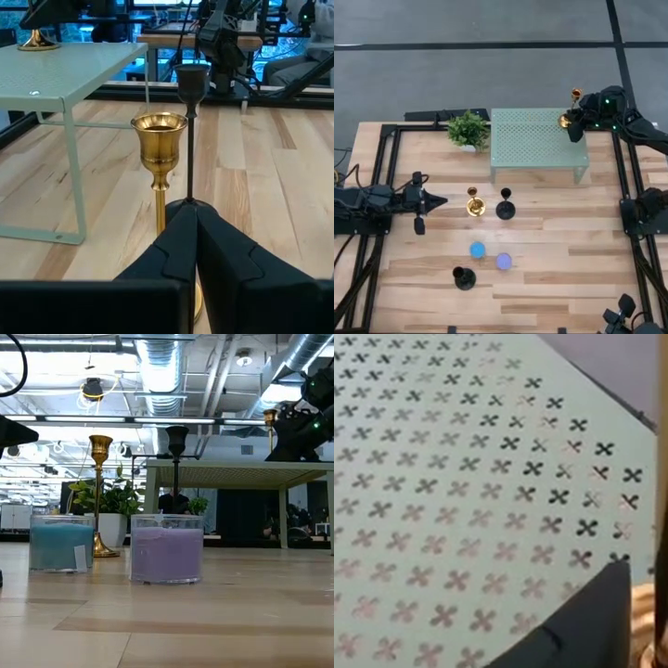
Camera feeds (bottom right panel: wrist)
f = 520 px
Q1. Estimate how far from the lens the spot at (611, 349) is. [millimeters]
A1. 1752 millimeters

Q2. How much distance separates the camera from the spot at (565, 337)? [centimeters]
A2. 183.9 centimeters

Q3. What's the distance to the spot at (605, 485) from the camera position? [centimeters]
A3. 16.2 centimeters

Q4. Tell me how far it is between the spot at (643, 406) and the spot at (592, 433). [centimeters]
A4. 144.0 centimeters

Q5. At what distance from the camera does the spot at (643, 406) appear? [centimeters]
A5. 153.6 centimeters

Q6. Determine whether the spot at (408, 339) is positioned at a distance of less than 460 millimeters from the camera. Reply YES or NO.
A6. YES

